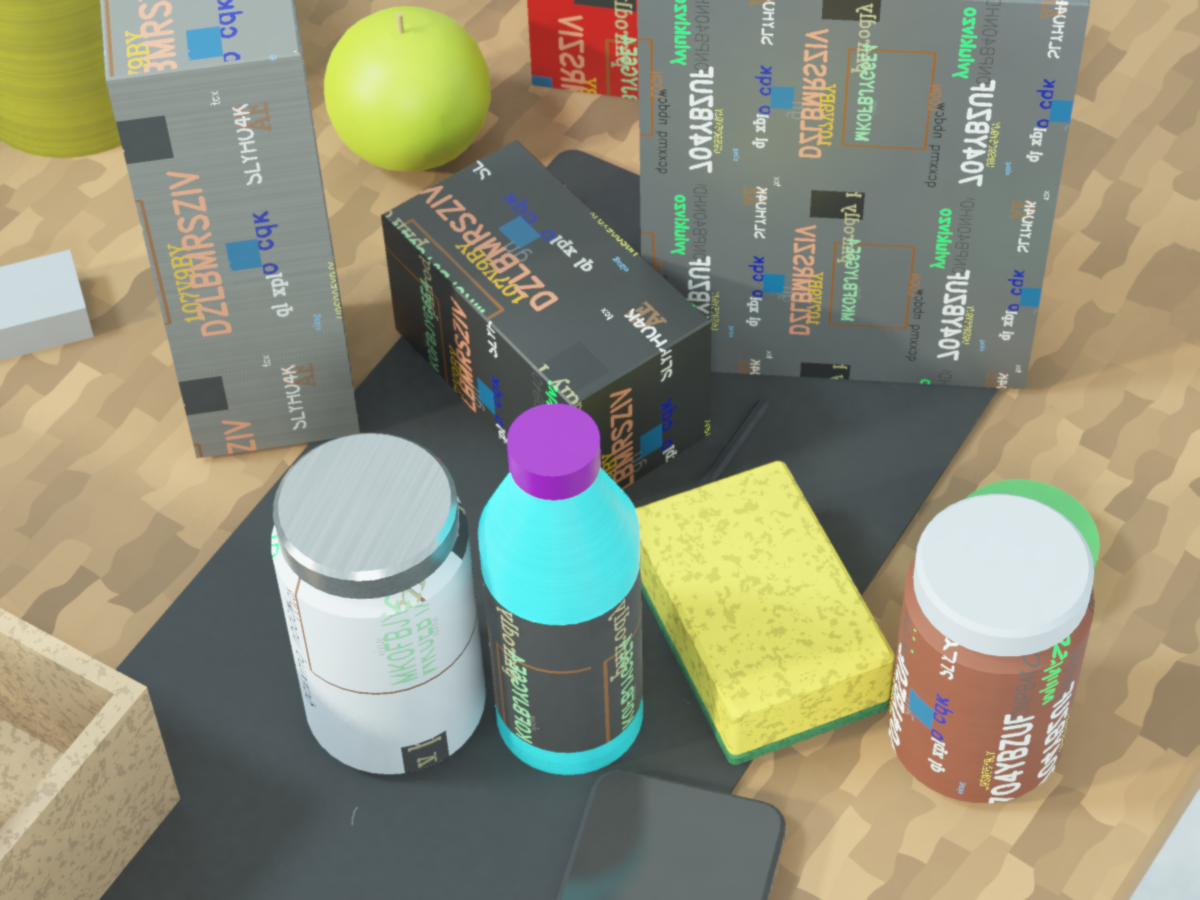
- Could you tell me how far apart the jar seen at [990, 647] and pixel [1090, 58] really are in inches?
- about 16.2 inches
- Q: distance between the bottle seen at [562, 597] and the box seen at [233, 216] in inches?
- about 7.7 inches
- Pixel [435, 465] — depth in inches?
- about 34.1 inches
